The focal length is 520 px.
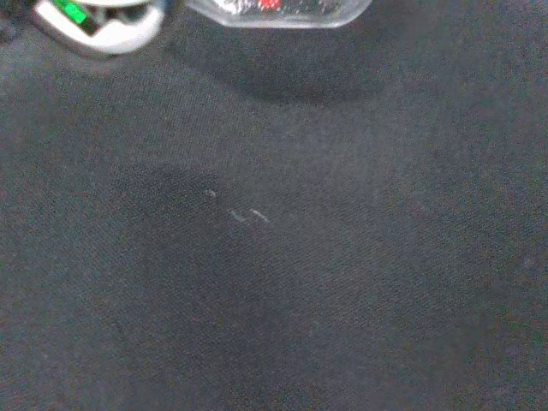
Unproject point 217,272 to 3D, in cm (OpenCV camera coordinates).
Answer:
(-1.6, 1.8, 14.2)

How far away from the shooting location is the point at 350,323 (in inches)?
5.55

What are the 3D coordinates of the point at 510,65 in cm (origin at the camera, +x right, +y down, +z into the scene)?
(7.7, -4.6, 17.3)

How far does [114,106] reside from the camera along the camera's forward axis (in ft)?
0.508

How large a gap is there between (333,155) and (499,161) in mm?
51

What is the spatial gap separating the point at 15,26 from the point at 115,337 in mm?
98

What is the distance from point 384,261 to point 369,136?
0.128 ft

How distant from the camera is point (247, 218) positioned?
148mm

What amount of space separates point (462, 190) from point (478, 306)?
0.034m

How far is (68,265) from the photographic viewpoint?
139 millimetres

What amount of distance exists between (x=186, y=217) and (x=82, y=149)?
0.036 m

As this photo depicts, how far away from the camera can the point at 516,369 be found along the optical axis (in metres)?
0.140

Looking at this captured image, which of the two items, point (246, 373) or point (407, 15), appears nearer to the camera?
point (246, 373)

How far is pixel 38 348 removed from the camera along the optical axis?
0.429 feet

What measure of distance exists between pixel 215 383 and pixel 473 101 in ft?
0.379

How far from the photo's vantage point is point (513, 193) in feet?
0.519

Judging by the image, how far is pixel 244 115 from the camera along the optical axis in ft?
0.519

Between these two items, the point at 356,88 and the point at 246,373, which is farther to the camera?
the point at 356,88

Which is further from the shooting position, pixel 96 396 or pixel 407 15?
pixel 407 15

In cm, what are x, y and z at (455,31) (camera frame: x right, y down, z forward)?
(6.0, -5.8, 17.6)

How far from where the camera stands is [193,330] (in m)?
0.137
